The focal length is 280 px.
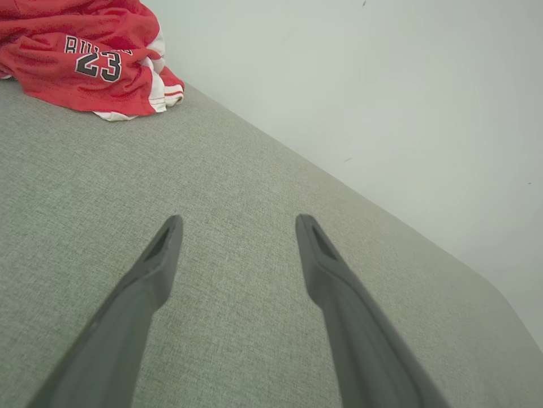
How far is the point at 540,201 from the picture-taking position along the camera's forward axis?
28.57 inches

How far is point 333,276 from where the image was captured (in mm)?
81

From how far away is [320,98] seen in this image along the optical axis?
613 millimetres

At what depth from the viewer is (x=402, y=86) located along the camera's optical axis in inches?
23.54

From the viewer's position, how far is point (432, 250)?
1.794 feet

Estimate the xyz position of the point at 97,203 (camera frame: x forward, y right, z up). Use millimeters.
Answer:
(188, -127, 1)

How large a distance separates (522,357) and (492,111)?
46.9 centimetres

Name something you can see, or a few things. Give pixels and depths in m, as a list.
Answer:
- garment (60, 57): 0.208 m

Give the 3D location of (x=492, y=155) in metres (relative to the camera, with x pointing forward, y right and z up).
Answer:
(0.669, 0.493, 0.108)

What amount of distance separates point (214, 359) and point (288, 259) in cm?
11.7

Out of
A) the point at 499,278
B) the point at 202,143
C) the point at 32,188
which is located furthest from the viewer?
the point at 499,278

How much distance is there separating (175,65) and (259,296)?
0.554m

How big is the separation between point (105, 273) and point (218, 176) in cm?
15.2

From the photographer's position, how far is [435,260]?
509mm

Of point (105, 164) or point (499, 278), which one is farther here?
point (499, 278)

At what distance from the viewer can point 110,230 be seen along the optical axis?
0.593 feet

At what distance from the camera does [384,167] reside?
692mm

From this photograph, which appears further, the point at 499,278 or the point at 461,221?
the point at 499,278
